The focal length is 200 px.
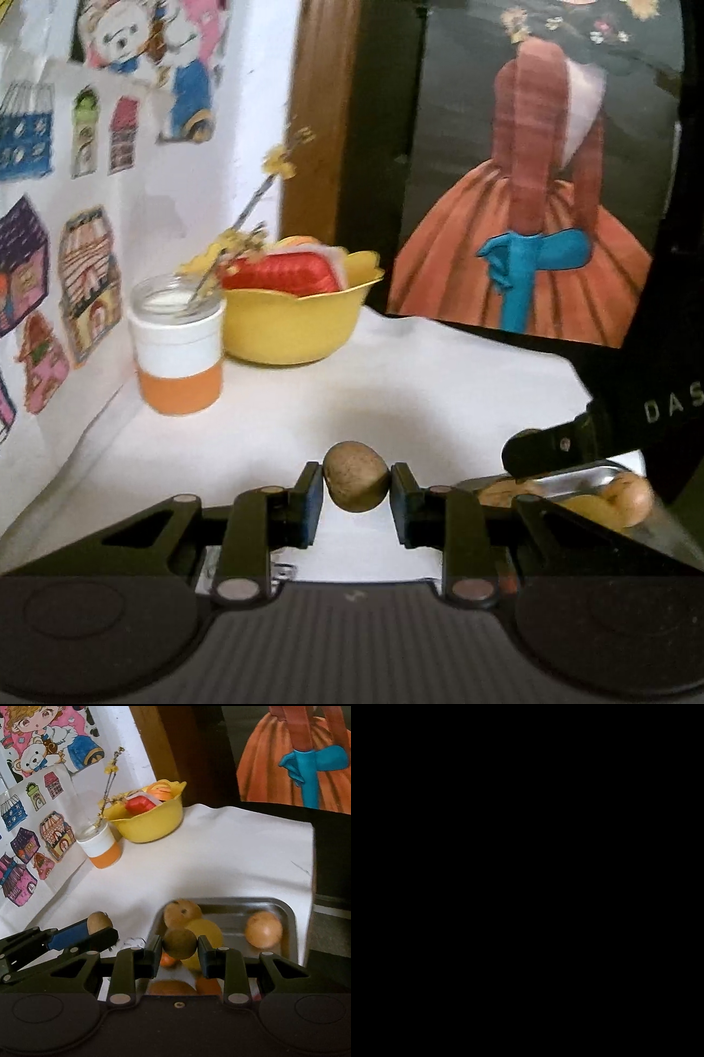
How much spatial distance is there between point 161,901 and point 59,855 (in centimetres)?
26.6

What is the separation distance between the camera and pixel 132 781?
56.5 centimetres

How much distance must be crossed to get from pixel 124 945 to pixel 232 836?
1.019 ft

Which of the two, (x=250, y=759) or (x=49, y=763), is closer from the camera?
(x=49, y=763)

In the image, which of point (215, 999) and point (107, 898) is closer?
point (215, 999)

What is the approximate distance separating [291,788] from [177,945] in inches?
27.51

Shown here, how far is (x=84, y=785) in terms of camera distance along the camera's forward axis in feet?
1.42

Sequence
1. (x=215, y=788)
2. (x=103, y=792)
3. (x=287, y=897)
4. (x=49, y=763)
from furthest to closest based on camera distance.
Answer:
(x=215, y=788)
(x=103, y=792)
(x=49, y=763)
(x=287, y=897)

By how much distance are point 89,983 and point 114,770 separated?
42.1 centimetres

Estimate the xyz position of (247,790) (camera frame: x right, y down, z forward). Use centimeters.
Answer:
(26.5, -34.3, 66.8)

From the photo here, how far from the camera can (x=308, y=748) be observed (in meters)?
0.43

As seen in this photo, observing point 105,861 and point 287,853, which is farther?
point 105,861

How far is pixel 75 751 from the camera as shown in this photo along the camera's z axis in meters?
0.38

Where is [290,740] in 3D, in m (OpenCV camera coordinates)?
(0.357, -0.456, 0.444)

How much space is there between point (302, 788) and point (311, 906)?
52.6cm

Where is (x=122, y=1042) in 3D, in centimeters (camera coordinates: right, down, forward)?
(-1.3, 3.9, 3.6)

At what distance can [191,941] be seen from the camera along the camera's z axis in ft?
0.45

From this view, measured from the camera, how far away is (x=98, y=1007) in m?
0.05

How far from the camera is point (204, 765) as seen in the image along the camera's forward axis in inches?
24.36

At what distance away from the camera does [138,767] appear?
547 millimetres

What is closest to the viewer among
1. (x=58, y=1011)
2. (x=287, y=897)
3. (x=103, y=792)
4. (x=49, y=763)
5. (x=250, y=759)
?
(x=58, y=1011)

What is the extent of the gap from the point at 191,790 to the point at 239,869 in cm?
36.3

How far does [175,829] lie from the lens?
50.8 centimetres
